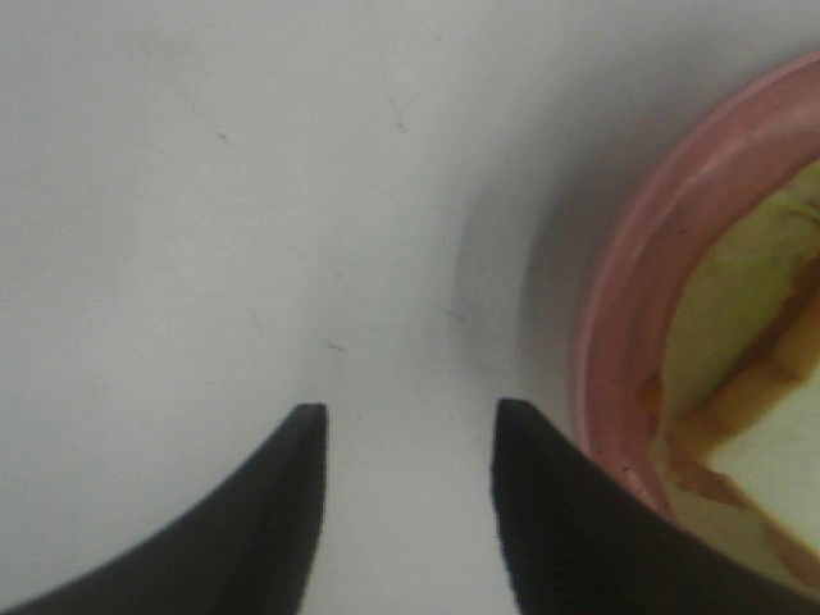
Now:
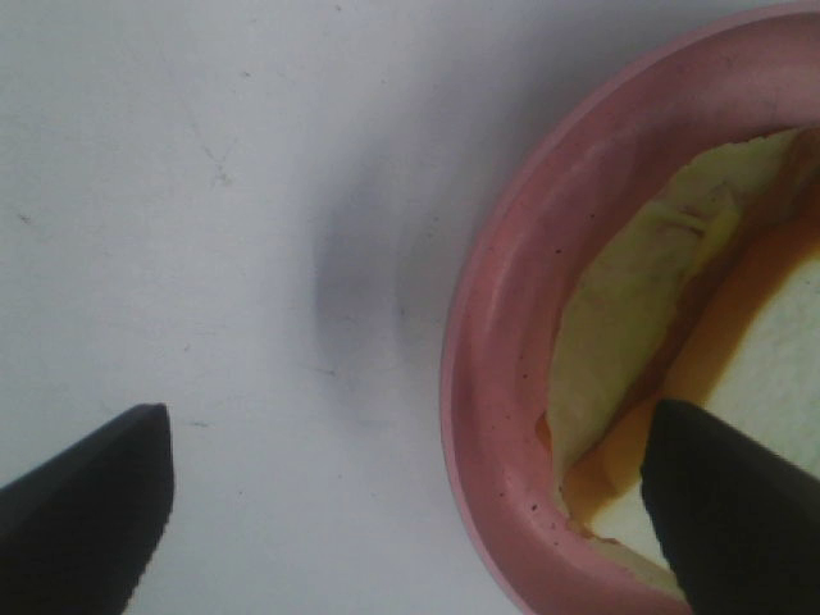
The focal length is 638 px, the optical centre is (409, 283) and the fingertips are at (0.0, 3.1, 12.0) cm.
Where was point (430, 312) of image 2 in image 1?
[558, 273]
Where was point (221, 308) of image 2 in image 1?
[376, 243]
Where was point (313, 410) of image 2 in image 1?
[438, 351]
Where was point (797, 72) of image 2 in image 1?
out of view
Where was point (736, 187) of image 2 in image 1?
out of view
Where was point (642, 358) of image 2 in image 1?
[756, 327]
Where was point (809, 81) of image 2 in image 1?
out of view
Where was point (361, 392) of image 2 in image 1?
[483, 340]
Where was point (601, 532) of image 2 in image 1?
[714, 466]
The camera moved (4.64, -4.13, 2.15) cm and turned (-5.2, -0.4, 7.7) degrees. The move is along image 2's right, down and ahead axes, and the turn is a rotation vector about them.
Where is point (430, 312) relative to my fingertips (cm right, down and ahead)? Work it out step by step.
In image 1: (558, 273)
Lens distortion: small
Corrected for the turn = (558, 273) rotated by (5.2, 0.4, -7.7) degrees = (557, 195)
Shift in x = 557 − 430 = 127 px
Pixels from centre = 557 − 409 = 148 px
Depth = (focal length × move right − pixels from centre × move ahead) / shift = (638 × 4.64 − 148 × 2.15) / 127 = (2960.32 − 318.2) / 127 = 2642.12 / 127 = 20.8 cm
Right of the camera = (x − centre x) × depth / focal length = (430 − 409) × 20.8 / 638 = 0.7 cm
Down from the camera = (y − centre y) × depth / focal length = (312 − 283) × 20.8 / 638 = 0.9 cm
From the fingertips = (right, down, depth) − fingertips = (0.7, 0.9, 20.8) − (0.0, 3.1, 12.0) = (0.7, -2.2, 8.8) cm
Between the fingers? no
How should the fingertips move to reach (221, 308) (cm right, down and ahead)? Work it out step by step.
In image 1: (376, 243)
Lens distortion: small
Corrected for the turn = (376, 243) rotated by (5.2, 0.4, -7.7) degrees = (371, 189)
Shift in x = 371 − 221 = 150 px
Pixels from centre = 371 − 409 = -38 px
Depth = (focal length × move right − pixels from centre × move ahead) / shift = (638 × 4.64 − (-38) × 2.15) / 150 = (2960.32 − (-81.7)) / 150 = 3042.02 / 150 = 20.3 cm
Right of the camera = (x − centre x) × depth / focal length = (221 − 409) × 20.3 / 638 = -6.0 cm
Down from the camera = (y − centre y) × depth / focal length = (308 − 283) × 20.3 / 638 = 0.8 cm
From the fingertips = (right, down, depth) − fingertips = (-6.0, 0.8, 20.3) − (0.0, 3.1, 12.0) = (-6.0, -2.3, 8.3) cm
Between the fingers? no
